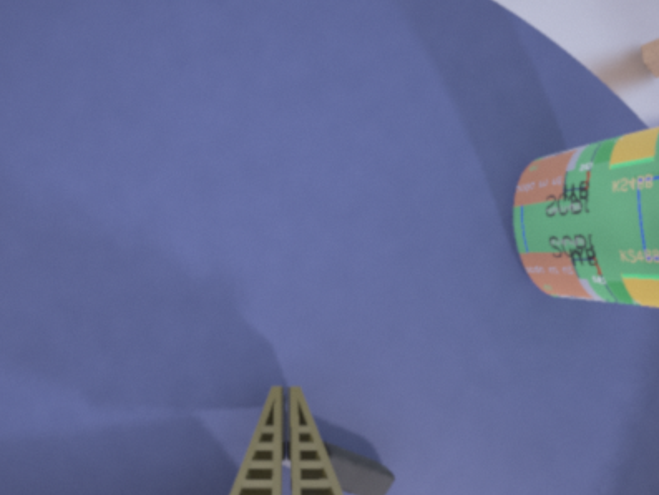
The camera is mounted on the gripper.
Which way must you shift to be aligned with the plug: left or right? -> Right.
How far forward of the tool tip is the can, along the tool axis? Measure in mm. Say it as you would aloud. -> Twelve millimetres.
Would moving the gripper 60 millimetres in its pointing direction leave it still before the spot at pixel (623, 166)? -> No.
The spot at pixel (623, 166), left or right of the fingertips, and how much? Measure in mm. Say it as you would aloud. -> Right one hundred twenty-three millimetres.
